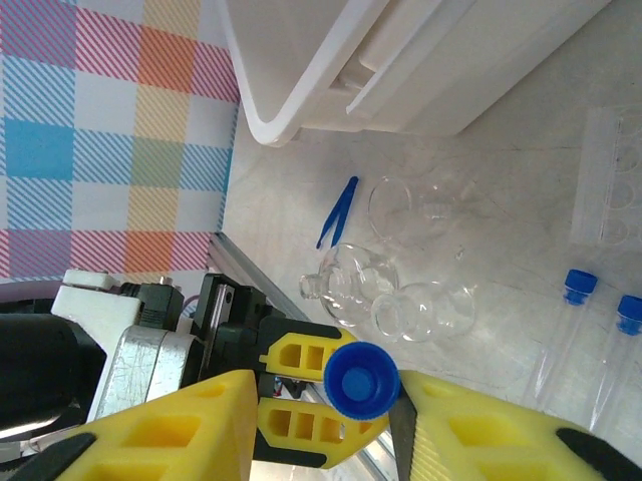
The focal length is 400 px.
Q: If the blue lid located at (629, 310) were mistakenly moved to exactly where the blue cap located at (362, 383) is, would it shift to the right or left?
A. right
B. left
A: B. left
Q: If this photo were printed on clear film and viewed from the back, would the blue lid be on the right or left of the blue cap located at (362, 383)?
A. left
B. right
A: A. left
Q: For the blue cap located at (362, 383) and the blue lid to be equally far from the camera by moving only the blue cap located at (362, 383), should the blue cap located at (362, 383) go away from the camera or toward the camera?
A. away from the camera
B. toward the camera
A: A. away from the camera
